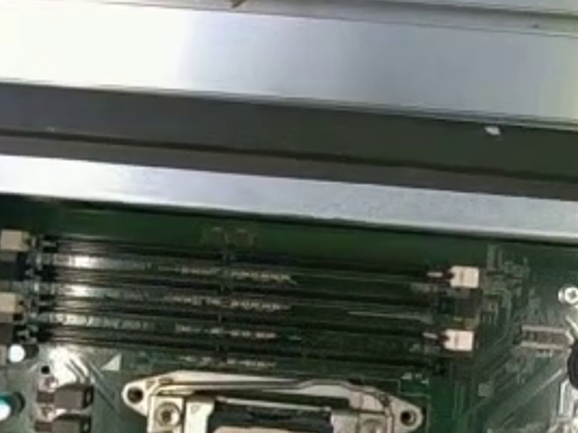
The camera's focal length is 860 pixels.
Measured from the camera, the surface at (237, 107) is 5.9 in away.
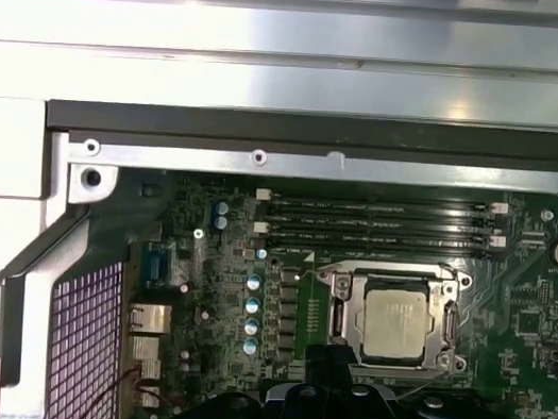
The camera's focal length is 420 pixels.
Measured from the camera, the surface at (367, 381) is 11.0 in away.
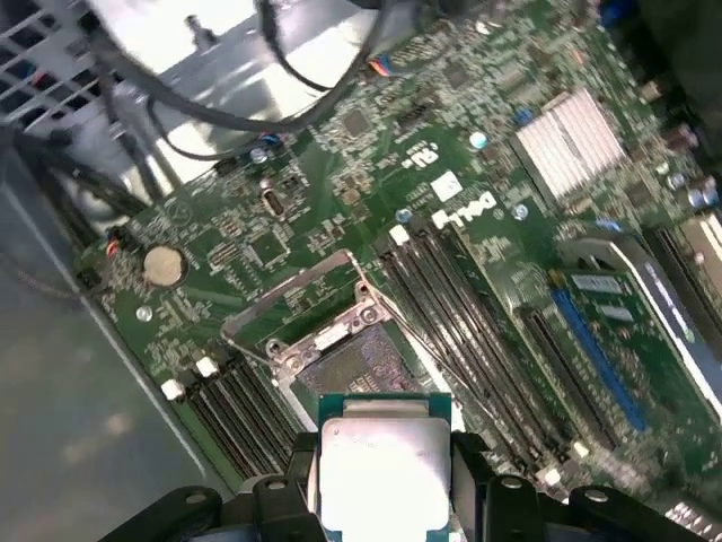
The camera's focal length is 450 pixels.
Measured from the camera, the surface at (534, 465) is 9.4 in away.
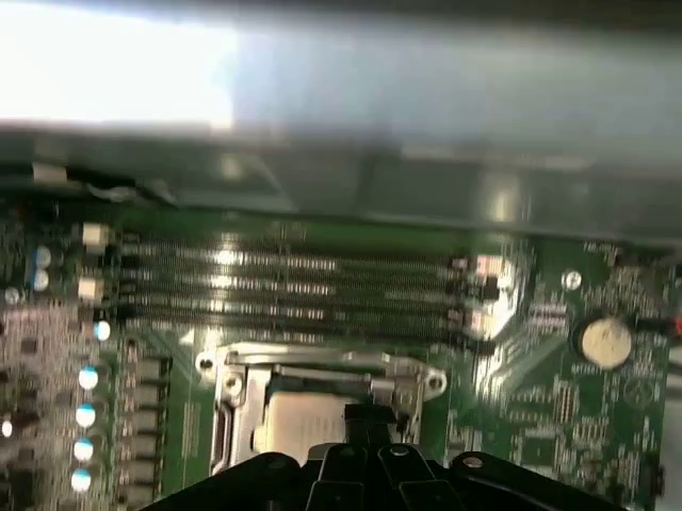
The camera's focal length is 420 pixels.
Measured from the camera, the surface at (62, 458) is 6.9 in away.
